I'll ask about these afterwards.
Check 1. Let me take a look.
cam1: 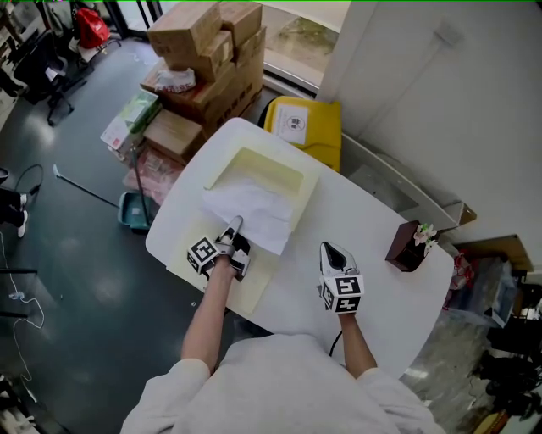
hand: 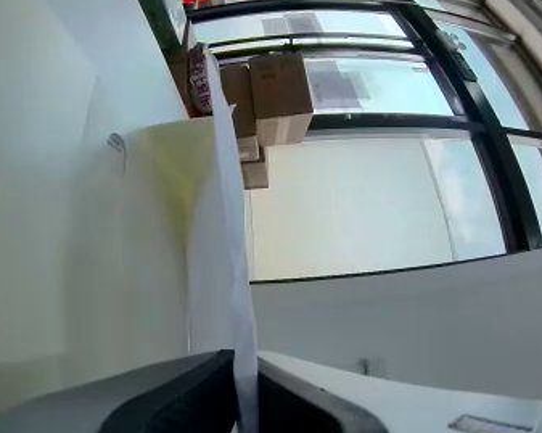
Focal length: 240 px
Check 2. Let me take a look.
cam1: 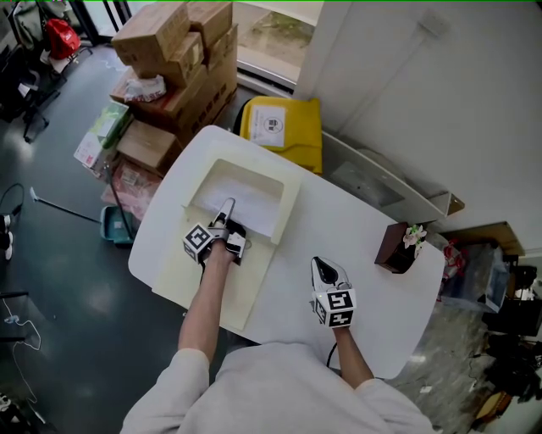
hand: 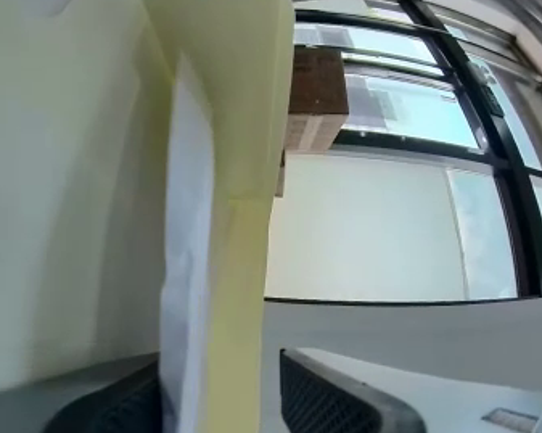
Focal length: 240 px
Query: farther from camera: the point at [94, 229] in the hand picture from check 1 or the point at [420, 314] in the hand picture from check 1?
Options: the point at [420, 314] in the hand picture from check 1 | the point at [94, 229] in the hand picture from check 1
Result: the point at [420, 314] in the hand picture from check 1
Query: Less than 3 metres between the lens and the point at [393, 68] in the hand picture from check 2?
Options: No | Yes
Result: Yes
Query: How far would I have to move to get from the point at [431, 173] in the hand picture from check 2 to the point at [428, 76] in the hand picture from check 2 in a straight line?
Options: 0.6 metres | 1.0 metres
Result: 1.0 metres
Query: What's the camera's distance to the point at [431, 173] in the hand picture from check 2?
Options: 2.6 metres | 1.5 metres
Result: 1.5 metres
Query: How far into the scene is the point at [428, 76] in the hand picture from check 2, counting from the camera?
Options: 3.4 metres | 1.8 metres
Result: 1.8 metres
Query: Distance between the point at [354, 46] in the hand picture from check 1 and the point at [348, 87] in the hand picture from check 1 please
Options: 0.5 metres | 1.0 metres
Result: 0.5 metres
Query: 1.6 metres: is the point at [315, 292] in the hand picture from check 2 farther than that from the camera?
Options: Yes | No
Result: No
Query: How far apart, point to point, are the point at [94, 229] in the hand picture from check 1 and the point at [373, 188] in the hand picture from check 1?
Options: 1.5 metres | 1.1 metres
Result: 1.5 metres
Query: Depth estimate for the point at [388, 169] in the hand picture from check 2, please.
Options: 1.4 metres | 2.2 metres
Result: 1.4 metres
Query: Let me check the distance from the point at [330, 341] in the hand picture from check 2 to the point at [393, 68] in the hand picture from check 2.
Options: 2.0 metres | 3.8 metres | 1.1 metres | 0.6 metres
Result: 2.0 metres
